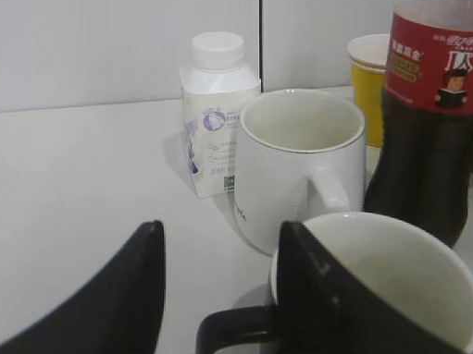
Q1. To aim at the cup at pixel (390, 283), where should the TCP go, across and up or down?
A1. 0.081 m to the right and 0.067 m down should do it.

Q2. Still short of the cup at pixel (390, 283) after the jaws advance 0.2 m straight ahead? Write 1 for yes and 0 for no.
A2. 0

